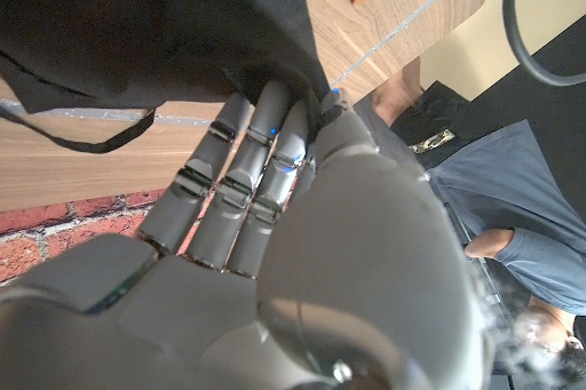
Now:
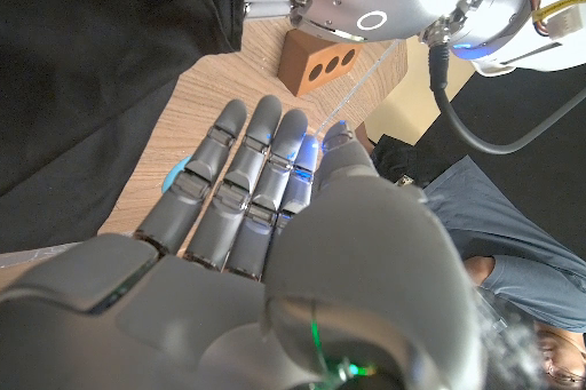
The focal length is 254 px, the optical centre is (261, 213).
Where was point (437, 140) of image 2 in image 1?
[498, 97]
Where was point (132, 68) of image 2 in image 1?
out of view
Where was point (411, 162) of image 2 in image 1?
[458, 117]
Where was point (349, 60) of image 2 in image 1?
out of view
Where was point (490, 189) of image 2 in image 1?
[536, 160]
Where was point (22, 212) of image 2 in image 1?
[105, 69]
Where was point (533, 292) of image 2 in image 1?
[542, 267]
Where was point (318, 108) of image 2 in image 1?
[372, 27]
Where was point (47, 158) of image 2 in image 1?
[129, 20]
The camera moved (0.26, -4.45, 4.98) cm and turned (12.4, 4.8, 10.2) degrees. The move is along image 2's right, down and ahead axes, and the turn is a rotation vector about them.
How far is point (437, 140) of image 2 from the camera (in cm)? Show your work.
Same point in image 1: (498, 97)
Lens distortion: small, but non-square pixels can throw off triangulation
Estimated depth ≈ 155.4 cm
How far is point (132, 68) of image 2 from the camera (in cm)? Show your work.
Same point in image 1: out of view, so can't triangulate
Estimated depth ≈ 18.1 cm
